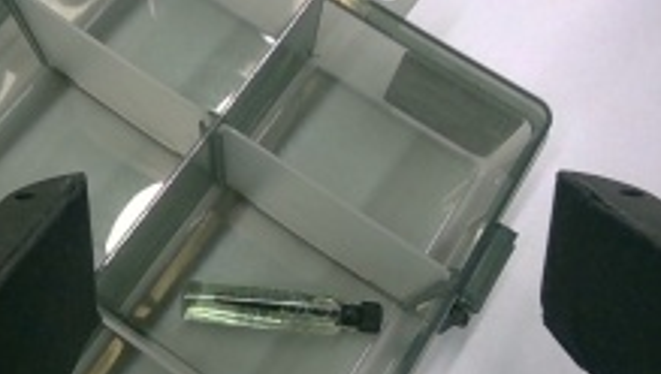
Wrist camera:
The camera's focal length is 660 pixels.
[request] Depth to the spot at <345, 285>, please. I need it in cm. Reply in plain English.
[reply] Seen from the camera, the spot at <345, 285> lies at a depth of 18 cm.
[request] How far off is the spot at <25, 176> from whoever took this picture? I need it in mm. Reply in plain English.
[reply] The z-distance from the camera to the spot at <25, 176> is 176 mm.
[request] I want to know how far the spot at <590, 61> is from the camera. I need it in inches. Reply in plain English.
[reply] The spot at <590, 61> has a depth from the camera of 8 in.
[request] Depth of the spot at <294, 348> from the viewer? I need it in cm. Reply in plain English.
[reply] The spot at <294, 348> sits 17 cm from the camera.
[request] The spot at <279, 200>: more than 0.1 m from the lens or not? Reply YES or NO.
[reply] YES
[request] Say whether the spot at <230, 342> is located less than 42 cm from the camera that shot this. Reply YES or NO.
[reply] YES
